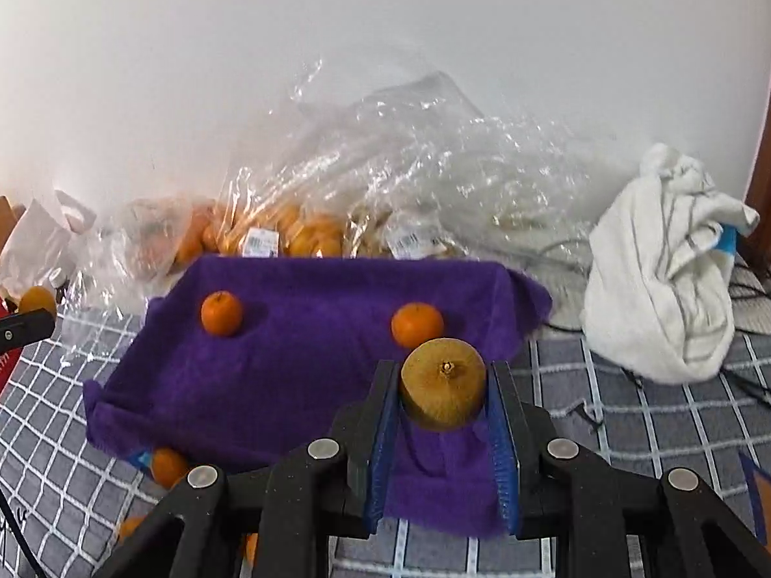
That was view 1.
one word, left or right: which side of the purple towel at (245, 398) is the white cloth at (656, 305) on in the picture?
right
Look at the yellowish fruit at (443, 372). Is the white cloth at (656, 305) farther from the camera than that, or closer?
farther
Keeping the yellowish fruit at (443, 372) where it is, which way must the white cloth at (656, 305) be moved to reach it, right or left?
left
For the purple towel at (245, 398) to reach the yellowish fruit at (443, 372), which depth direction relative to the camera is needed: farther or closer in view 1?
closer
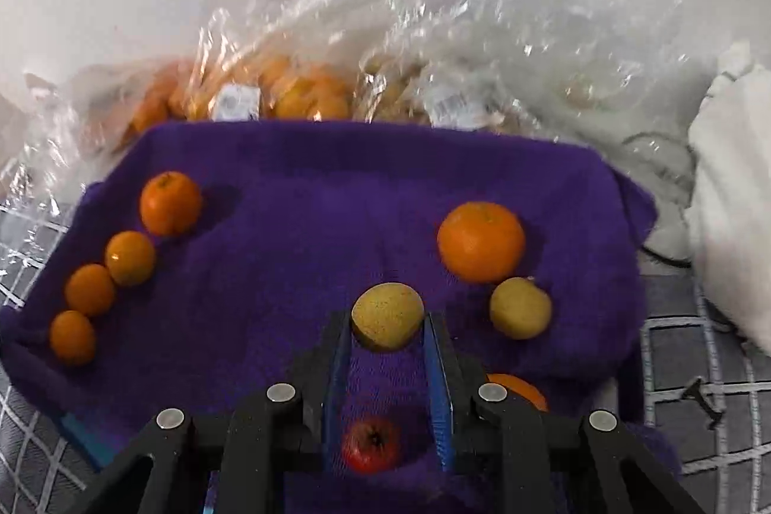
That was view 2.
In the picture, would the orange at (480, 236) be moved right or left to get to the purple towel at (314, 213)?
left
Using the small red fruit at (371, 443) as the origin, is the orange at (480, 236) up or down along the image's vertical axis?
up
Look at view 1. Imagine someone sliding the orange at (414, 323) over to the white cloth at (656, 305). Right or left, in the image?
right
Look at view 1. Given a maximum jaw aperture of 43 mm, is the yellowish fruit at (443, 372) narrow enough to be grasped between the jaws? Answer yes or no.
yes
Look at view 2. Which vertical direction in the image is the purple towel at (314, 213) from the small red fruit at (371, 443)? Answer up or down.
up
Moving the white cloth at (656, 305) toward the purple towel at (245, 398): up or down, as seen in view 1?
down
